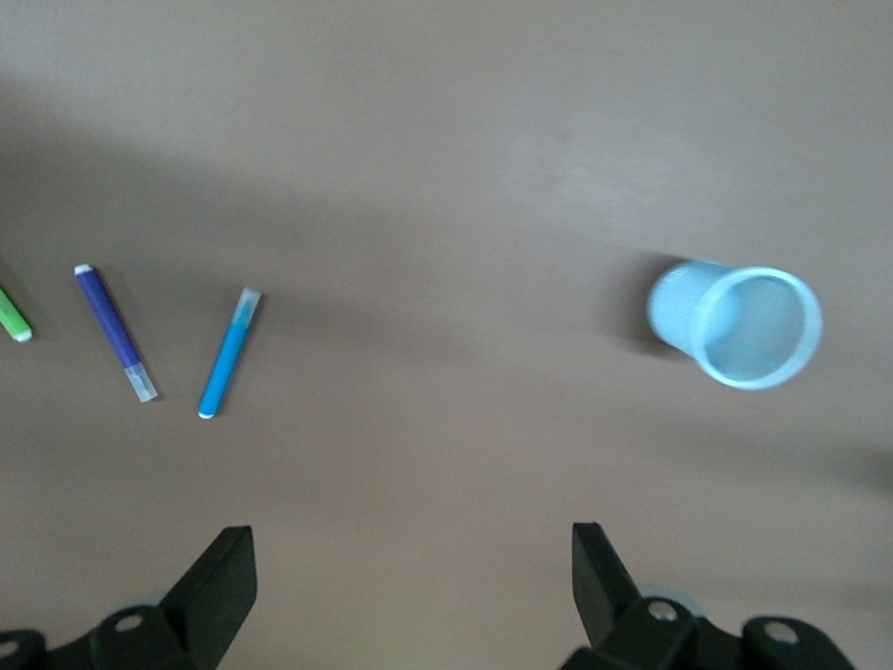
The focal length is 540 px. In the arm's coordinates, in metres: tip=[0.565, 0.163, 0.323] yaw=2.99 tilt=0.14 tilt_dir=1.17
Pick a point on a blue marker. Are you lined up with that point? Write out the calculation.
Blue marker: at (225, 363)
Going straight down, the gripper lands at: (446, 311)
Gap right in the picture ~ -0.201 m
Gap up in the picture ~ -0.044 m
Picture right, in the arm's axes = (cos(yaw), sin(yaw)) = (cos(2.99), sin(2.99)) = (-0.989, 0.151)
Picture up, in the arm's axes = (-sin(yaw), cos(yaw)) = (-0.151, -0.989)
Move = gap right * picture right + gap up * picture up = -0.201 * (-0.989, 0.151) + (-0.044) * (-0.151, -0.989) = (0.205, 0.013) m
Goal = tip + move = (0.565, 0.163) + (0.205, 0.013) = (0.770, 0.176) m
Length of the move = sqrt(0.205**2 + 0.013**2) = 0.205 m
Lined up (within 0.02 m)? 0.205 >= 0.02, so no
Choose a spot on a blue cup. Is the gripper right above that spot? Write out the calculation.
Blue cup: at (748, 321)
Going straight down, the gripper lands at: (446, 311)
Gap right in the picture ~ 0.260 m
Gap up in the picture ~ -0.007 m
Picture right, in the arm's axes = (cos(yaw), sin(yaw)) = (cos(2.99), sin(2.99)) = (-0.989, 0.151)
Picture up, in the arm's axes = (-sin(yaw), cos(yaw)) = (-0.151, -0.989)
Move = gap right * picture right + gap up * picture up = 0.260 * (-0.989, 0.151) + (-0.007) * (-0.151, -0.989) = (-0.256, 0.046) m
Goal = tip + move = (0.565, 0.163) + (-0.256, 0.046) = (0.309, 0.209) m
Length of the move = sqrt((-0.256)**2 + 0.046**2) = 0.260 m
Lined up (within 0.02 m)? 0.260 >= 0.02, so no
